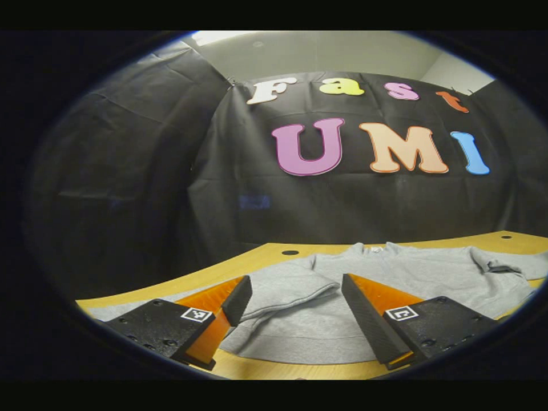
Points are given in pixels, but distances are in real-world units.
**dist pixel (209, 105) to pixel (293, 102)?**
I'd say 0.461m.

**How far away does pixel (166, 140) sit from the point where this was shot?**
0.650m or so.

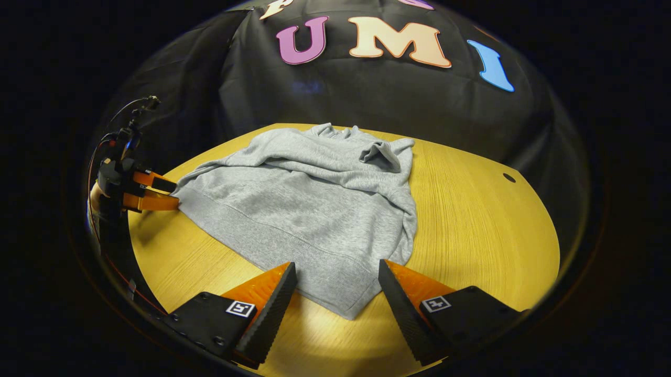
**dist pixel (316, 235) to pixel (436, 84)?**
I'd say 0.633m.

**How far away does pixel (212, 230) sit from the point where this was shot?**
0.182m or so.

